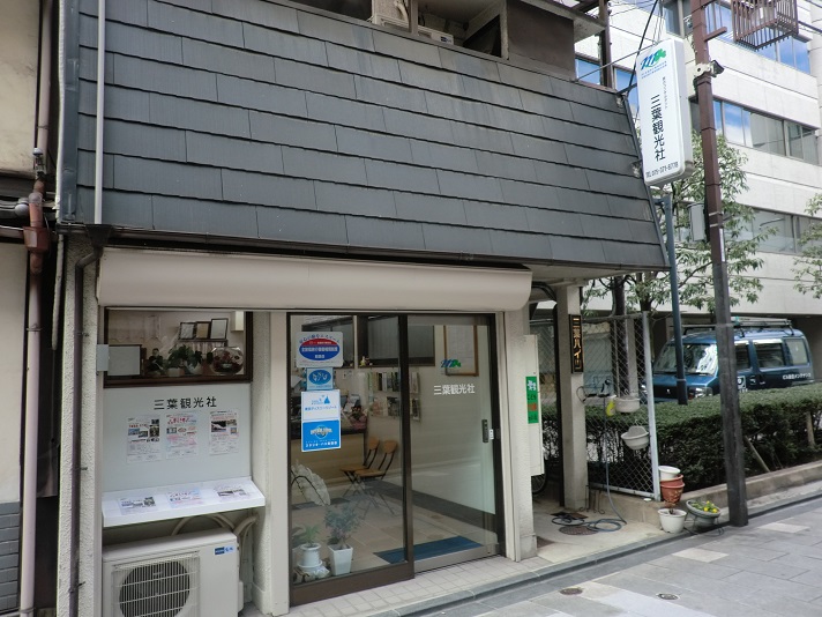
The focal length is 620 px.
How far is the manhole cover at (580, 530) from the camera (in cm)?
575.2
